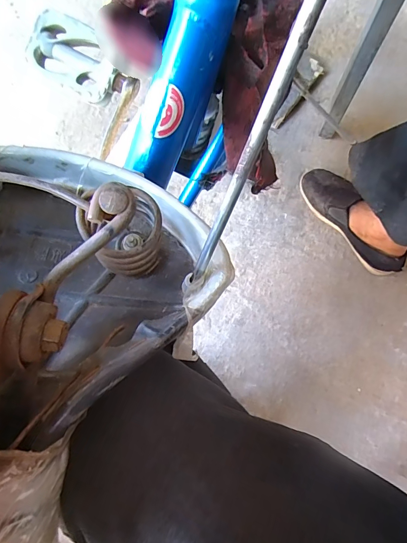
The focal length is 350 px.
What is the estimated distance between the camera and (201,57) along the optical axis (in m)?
0.223

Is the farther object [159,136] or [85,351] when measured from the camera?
[159,136]

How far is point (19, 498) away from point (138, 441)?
0.190 feet

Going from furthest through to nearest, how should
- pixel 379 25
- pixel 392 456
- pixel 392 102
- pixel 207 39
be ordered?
pixel 392 102 → pixel 392 456 → pixel 379 25 → pixel 207 39

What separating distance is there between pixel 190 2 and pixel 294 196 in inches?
22.67

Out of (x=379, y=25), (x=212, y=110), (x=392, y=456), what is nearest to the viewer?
(x=212, y=110)

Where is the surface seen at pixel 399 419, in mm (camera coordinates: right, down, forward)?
(342, 260, 622)

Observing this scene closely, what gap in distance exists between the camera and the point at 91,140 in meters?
0.826

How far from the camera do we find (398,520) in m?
0.281

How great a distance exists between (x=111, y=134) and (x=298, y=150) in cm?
50.5

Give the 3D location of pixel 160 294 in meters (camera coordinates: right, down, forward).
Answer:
(-0.026, 0.014, 0.219)

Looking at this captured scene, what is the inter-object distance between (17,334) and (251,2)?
0.275 meters

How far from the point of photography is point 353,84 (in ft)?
2.050

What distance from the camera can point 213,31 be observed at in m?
0.215

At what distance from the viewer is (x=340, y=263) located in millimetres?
703

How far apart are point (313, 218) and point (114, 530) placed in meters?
0.664

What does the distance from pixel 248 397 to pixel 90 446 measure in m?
0.508

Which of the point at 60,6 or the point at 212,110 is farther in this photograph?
the point at 60,6

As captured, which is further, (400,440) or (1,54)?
(1,54)

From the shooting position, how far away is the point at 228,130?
312 mm

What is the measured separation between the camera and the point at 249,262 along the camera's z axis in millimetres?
714

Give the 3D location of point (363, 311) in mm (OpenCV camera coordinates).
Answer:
(304, 76, 675)

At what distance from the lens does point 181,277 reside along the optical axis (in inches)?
8.81
